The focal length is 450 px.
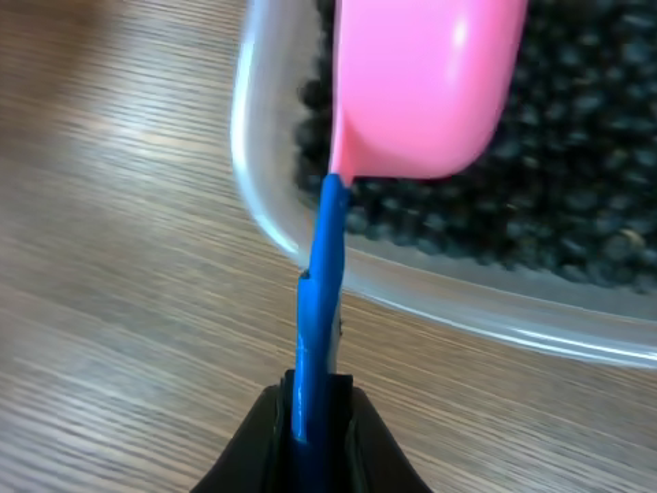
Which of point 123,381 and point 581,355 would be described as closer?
point 581,355

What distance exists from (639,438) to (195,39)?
0.814 ft

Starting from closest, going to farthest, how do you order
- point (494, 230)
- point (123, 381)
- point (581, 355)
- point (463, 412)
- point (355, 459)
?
point (355, 459) → point (581, 355) → point (494, 230) → point (463, 412) → point (123, 381)

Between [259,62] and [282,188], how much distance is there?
34 millimetres

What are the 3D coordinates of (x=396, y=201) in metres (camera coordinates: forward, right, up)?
(0.147, 0.022, 0.015)

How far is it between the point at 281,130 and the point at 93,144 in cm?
12.8

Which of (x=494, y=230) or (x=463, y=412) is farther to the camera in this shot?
(x=463, y=412)

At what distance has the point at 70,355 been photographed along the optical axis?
0.220 m

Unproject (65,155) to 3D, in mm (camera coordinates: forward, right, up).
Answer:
(210, -128, 44)

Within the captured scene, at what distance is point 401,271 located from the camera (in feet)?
0.397

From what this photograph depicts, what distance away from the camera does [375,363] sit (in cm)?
19.3

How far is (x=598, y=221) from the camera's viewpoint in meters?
0.141

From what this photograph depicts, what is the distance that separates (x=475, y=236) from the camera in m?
0.146

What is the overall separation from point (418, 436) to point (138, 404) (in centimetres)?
13.5

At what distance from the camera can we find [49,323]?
0.221 m

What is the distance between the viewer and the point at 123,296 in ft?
0.695

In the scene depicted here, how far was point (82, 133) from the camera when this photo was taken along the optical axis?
20.7 cm
